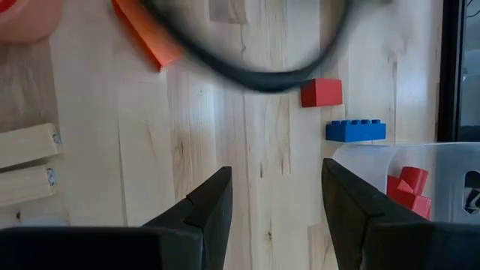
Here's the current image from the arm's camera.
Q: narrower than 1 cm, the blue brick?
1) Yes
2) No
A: 2
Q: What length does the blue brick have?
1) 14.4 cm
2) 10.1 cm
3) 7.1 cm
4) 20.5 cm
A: 3
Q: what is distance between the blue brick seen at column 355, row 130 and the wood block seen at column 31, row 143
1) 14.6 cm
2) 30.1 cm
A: 2
